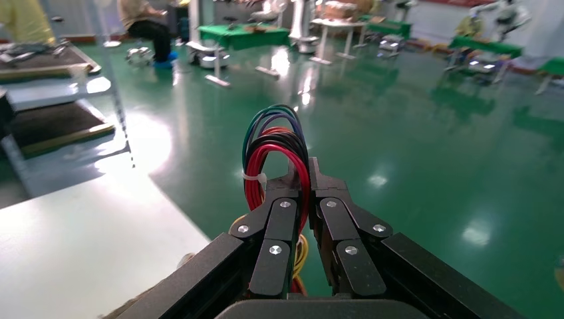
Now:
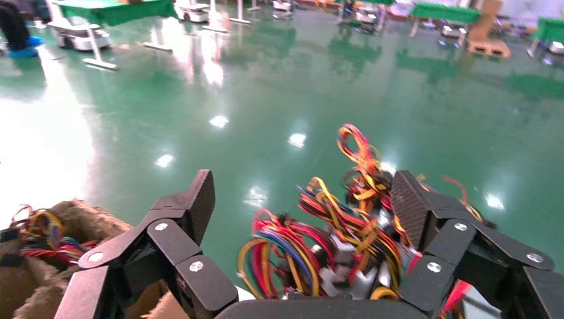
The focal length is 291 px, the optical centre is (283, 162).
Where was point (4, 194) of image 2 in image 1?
[136, 200]
